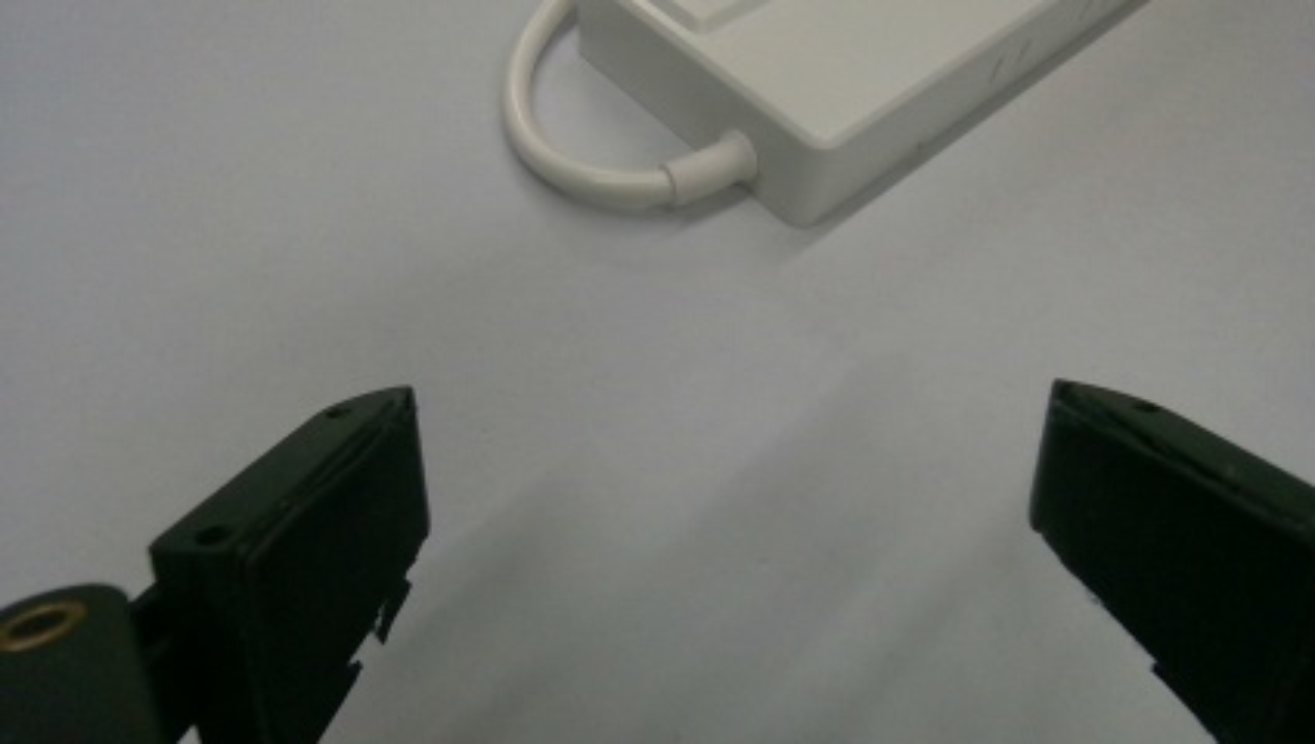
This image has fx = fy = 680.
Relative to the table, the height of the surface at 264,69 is 0 centimetres.
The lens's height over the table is 12 centimetres.
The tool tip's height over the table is 2 centimetres.
